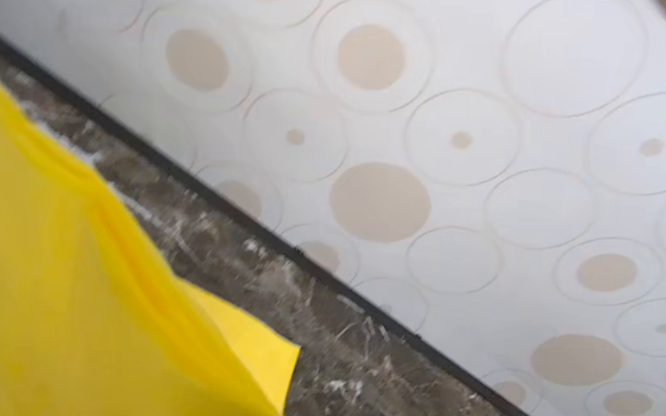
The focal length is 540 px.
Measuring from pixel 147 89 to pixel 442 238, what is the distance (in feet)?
1.094

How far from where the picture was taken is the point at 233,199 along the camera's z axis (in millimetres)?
593

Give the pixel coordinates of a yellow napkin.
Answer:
(86, 358)

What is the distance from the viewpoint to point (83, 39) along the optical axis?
0.495 metres

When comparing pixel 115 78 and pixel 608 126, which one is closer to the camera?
pixel 608 126

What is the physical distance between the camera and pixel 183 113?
530 mm

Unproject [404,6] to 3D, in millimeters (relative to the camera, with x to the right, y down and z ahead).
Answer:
(56, -147, 423)

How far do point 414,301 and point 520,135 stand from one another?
25.3 centimetres

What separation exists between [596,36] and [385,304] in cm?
37.4

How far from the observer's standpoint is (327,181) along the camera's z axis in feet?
1.830

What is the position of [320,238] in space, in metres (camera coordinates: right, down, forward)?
(-0.013, 0.033, 0.613)

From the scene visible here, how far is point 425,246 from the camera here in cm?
59.4

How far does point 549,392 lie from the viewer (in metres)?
0.732

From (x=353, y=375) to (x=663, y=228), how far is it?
33.2 cm

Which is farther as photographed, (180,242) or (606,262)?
(606,262)

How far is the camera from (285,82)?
49.0 cm

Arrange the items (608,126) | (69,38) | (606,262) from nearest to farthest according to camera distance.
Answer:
(608,126) → (69,38) → (606,262)

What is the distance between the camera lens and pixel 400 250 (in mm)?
606
